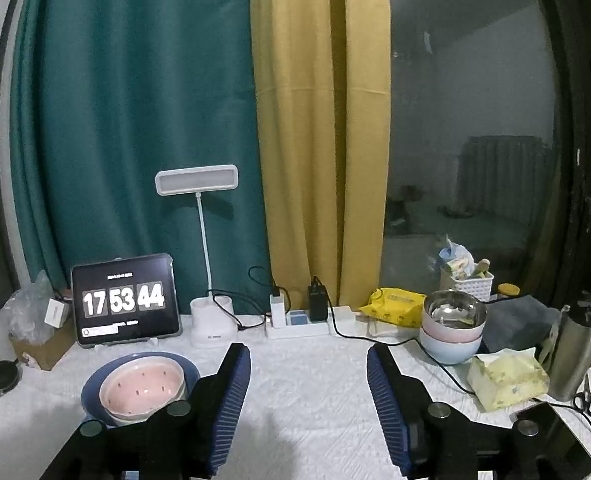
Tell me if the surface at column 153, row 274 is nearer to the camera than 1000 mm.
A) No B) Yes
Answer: B
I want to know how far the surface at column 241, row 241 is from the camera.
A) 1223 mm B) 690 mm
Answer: B
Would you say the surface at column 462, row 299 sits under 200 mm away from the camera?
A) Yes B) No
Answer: B
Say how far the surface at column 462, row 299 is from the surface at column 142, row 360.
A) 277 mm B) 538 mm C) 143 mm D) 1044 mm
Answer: B
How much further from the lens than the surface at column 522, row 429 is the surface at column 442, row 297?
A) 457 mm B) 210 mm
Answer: A
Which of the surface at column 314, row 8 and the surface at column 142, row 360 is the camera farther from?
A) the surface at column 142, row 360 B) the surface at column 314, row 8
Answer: B
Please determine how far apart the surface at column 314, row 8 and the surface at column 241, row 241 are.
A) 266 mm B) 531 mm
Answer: B
